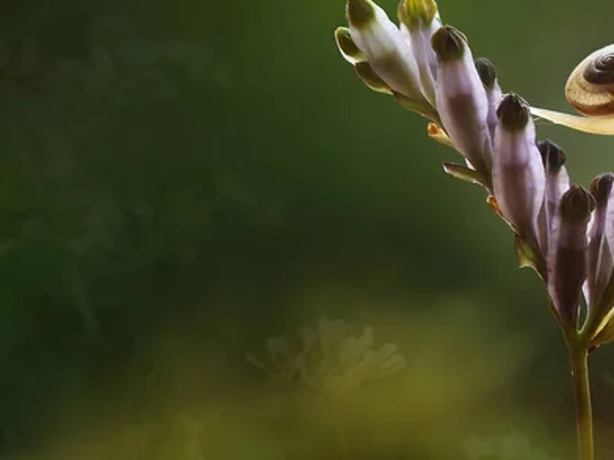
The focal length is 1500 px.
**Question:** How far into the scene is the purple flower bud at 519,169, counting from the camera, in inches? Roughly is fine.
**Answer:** 5 inches

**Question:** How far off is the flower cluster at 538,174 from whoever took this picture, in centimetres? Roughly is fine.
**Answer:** 13 centimetres

